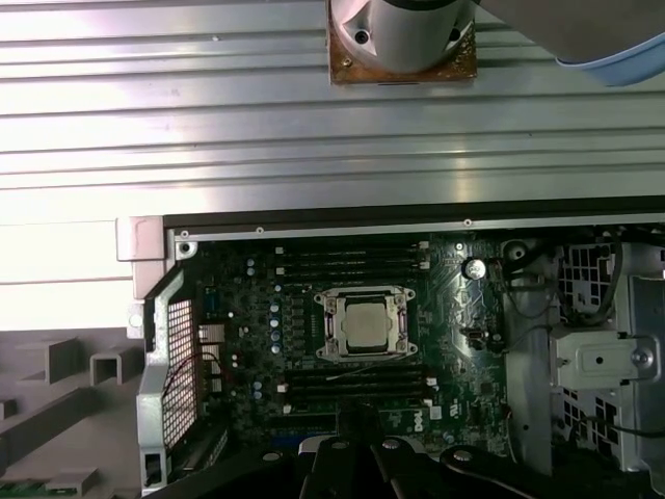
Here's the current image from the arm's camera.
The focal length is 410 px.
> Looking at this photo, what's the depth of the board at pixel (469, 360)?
Approximately 41.9 centimeters.
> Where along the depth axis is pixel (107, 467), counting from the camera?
Approximately 42.2 centimeters.
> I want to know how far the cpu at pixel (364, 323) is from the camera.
Approximately 41.0 centimeters.
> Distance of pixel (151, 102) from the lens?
Approximately 44.3 centimeters.
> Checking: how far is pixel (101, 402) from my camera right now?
Approximately 42.6 centimeters.
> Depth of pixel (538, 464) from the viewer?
Approximately 42.4 centimeters.
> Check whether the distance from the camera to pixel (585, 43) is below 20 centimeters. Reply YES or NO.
NO.
